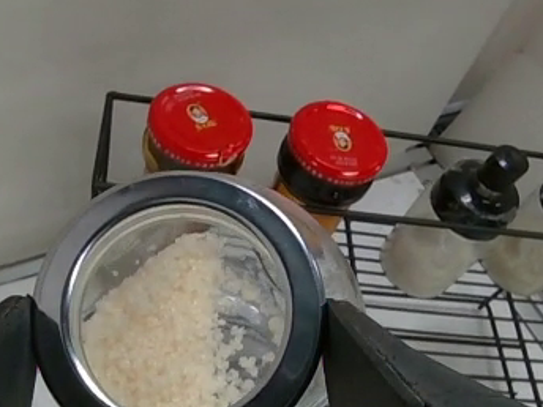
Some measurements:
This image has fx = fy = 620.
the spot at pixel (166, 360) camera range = 14.5 centimetres
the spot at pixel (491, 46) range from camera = 75.1 centimetres
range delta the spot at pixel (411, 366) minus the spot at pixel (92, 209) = -4.3 centimetres
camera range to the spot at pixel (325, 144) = 39.9 centimetres
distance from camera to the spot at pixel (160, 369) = 14.4 centimetres
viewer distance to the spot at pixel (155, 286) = 14.6 centimetres
